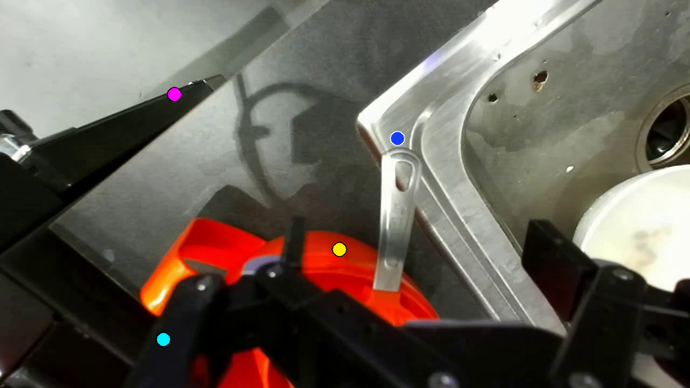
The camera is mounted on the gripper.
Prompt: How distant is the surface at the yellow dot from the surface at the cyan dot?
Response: approx 13.5 cm

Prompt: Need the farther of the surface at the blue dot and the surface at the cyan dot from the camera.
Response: My answer is the surface at the blue dot.

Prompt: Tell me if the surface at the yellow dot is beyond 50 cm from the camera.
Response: No

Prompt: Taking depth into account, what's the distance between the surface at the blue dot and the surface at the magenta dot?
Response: 50.7 cm or so.

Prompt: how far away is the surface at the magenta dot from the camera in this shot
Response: 62.7 cm from the camera.

